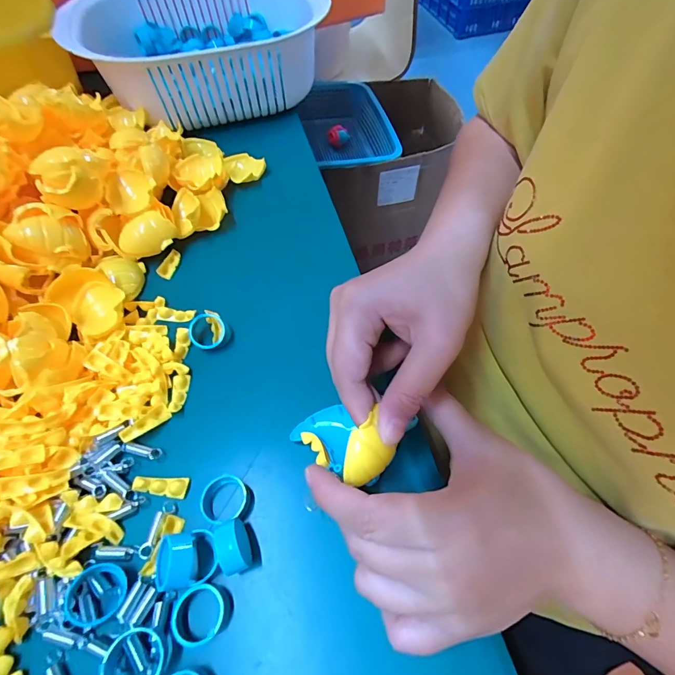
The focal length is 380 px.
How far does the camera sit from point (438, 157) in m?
0.872

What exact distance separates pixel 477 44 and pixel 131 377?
2.435 metres

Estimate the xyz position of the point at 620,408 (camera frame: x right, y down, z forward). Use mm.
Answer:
(143, 35, 185)

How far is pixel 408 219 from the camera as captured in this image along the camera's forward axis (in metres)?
0.999

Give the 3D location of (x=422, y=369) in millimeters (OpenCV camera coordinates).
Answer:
(45, 16, 200)

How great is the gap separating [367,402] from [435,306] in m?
0.063

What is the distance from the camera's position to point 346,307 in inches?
7.95

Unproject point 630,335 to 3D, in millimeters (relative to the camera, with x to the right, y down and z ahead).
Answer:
(144, -1, 178)

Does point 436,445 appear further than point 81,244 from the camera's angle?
No

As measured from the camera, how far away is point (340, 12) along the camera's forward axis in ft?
1.812

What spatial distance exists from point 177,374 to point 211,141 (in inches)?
10.48

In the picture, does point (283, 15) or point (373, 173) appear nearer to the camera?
point (283, 15)

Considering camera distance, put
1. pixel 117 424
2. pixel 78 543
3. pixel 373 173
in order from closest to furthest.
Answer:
pixel 78 543 → pixel 117 424 → pixel 373 173

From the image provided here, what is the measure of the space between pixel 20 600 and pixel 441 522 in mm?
212

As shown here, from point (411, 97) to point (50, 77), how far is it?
95.5 cm

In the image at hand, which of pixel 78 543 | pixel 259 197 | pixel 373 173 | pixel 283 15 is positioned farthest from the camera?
pixel 373 173

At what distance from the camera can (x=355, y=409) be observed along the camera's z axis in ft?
0.679

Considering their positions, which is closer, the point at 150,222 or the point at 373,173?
the point at 150,222

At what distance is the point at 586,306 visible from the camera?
0.193 meters

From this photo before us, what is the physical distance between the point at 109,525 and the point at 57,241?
20.1 centimetres

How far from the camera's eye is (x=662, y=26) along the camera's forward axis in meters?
0.144

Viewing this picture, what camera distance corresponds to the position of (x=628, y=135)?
162 mm

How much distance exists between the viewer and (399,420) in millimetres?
203
